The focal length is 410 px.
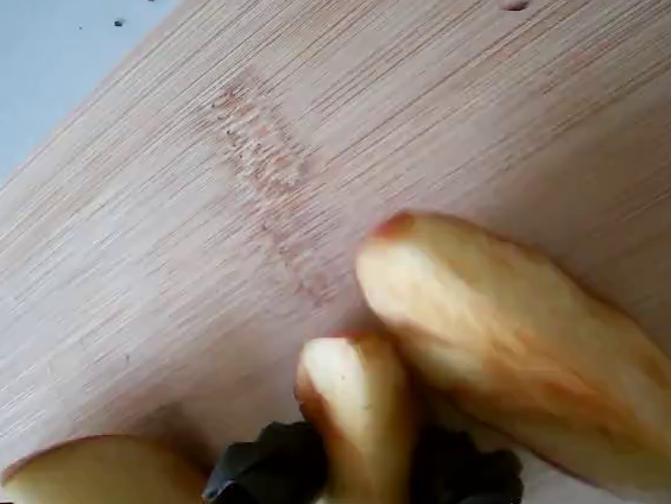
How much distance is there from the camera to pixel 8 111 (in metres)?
0.121

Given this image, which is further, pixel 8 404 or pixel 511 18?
pixel 8 404

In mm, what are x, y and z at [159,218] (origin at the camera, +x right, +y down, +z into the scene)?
(-52, -10, 120)

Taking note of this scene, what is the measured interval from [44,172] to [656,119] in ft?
0.538

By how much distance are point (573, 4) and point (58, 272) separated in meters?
0.158

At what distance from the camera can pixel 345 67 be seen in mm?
108

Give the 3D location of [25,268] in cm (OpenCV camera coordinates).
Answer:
(-10.0, 0.5, 12.8)

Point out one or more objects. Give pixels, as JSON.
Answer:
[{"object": "larger wedge", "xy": [529, 345]}, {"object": "apple slice", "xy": [354, 415]}]

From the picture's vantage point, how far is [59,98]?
0.389 ft

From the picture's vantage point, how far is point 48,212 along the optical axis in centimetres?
12.5

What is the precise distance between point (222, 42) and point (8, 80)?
2.62 inches

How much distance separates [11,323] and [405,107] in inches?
5.60

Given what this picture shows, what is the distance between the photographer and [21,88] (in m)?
0.119

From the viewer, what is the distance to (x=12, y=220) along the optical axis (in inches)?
4.97

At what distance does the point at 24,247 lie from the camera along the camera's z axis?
0.127m

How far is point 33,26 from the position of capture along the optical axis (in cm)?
11.6
